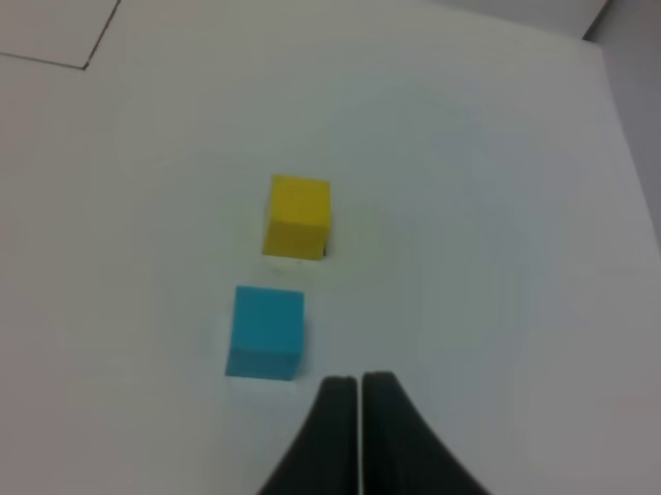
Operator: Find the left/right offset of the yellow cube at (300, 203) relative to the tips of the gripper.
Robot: 0.015 meters left
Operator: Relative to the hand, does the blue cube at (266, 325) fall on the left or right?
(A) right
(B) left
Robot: B
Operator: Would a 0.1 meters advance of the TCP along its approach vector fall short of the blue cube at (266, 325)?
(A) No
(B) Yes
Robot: B
